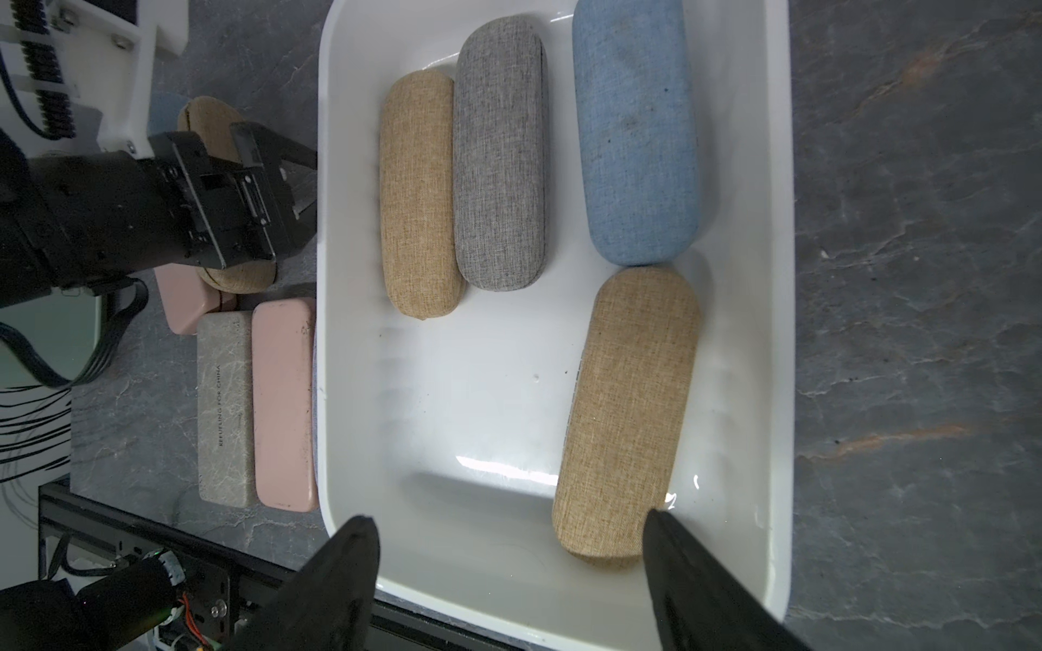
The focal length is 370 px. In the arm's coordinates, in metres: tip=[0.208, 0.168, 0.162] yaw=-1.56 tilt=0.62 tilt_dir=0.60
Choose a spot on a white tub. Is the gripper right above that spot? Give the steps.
White tub: pixel (446, 396)
Going straight down, the gripper lands at: (589, 432)
Gap right in the image ≈ -0.112 m
Gap up in the image ≈ 0.007 m
Image right, in the arm's axes = (cos(yaw), sin(yaw)) = (cos(-1.56), sin(-1.56)) = (0.011, -1.000)
Image up, in the arm's axes = (-sin(yaw), cos(yaw)) = (1.000, 0.011)
Move = gap right × image right + gap up × image up = -0.112 × (0.011, -1.000) + 0.007 × (1.000, 0.011) = (0.006, 0.112) m
Target = tip + move = (0.208, 0.168) + (0.006, 0.112) = (0.214, 0.280) m
Length of the move = √(0.006² + 0.112²) = 0.112 m
Lined up (within 0.02 m)? 0.112 ≥ 0.02, so no
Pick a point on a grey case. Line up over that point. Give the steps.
Grey case: pixel (501, 107)
Going straight down, the gripper lands at: (589, 432)
Gap right in the image ≈ -0.052 m
Gap up in the image ≈ 0.179 m
Image right, in the arm's axes = (cos(yaw), sin(yaw)) = (cos(-1.56), sin(-1.56)) = (0.011, -1.000)
Image up, in the arm's axes = (-sin(yaw), cos(yaw)) = (1.000, 0.011)
Move = gap right × image right + gap up × image up = -0.052 × (0.011, -1.000) + 0.179 × (1.000, 0.011) = (0.178, 0.054) m
Target = tip + move = (0.208, 0.168) + (0.178, 0.054) = (0.386, 0.222) m
Length of the move = √(0.178² + 0.054²) = 0.186 m
Already lined up (within 0.02 m)? 0.186 ≥ 0.02, so no
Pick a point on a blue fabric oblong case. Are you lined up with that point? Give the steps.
Blue fabric oblong case: pixel (635, 104)
Going straight down, the gripper lands at: (589, 432)
Gap right in the image ≈ 0.025 m
Gap up in the image ≈ 0.165 m
Image right, in the arm's axes = (cos(yaw), sin(yaw)) = (cos(-1.56), sin(-1.56)) = (0.011, -1.000)
Image up, in the arm's axes = (-sin(yaw), cos(yaw)) = (1.000, 0.011)
Move = gap right × image right + gap up × image up = 0.025 × (0.011, -1.000) + 0.165 × (1.000, 0.011) = (0.165, -0.023) m
Target = tip + move = (0.208, 0.168) + (0.165, -0.023) = (0.373, 0.145) m
Length of the move = √(0.165² + (-0.023)²) = 0.167 m
Lined up (within 0.02 m)? 0.167 ≥ 0.02, so no
